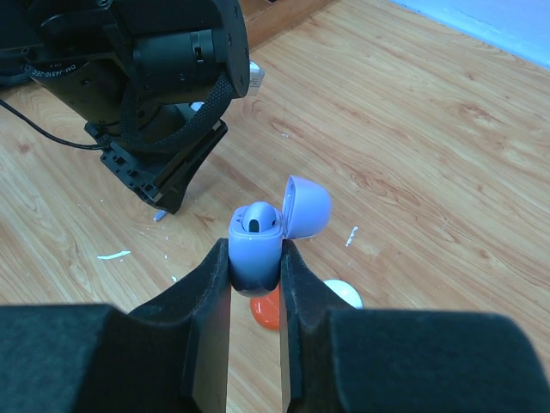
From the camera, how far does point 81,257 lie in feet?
1.134

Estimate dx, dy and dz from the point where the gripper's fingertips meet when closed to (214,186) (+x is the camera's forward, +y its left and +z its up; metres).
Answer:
(0.239, 0.061, 0.040)

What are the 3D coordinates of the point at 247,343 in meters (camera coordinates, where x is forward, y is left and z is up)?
(0.119, 0.009, -0.050)

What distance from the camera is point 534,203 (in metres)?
0.370

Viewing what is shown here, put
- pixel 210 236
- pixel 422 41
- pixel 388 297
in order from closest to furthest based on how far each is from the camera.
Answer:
pixel 388 297 < pixel 210 236 < pixel 422 41

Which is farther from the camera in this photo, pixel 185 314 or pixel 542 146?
pixel 542 146

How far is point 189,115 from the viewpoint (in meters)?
0.285

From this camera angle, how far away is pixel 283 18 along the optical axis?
519mm

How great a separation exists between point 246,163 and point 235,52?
0.731 ft

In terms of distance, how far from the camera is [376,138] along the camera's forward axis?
0.421 metres

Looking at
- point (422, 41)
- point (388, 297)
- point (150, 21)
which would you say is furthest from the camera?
point (422, 41)

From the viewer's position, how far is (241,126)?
1.425ft

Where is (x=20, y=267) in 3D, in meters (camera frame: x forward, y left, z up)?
(0.341, 0.260, -0.065)

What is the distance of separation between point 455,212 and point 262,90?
0.292 metres

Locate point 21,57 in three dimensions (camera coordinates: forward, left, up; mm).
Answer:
(167, 127, 74)

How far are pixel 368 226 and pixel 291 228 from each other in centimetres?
25.9

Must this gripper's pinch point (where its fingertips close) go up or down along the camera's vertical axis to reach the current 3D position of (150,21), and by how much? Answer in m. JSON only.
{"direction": "up", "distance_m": 0.111}

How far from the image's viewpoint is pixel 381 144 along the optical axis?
41.6 centimetres

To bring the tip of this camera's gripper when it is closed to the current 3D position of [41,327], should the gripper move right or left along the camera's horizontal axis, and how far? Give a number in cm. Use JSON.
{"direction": "left", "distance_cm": 1.6}

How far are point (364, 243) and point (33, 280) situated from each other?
0.340m

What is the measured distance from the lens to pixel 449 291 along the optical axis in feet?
1.058

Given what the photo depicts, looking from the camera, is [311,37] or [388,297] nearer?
[388,297]

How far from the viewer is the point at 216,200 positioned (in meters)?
0.378

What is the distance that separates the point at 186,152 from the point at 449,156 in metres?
0.315

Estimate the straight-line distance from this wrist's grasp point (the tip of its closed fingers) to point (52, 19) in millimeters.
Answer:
145

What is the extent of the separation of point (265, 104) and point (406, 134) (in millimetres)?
188

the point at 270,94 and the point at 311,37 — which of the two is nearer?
the point at 270,94
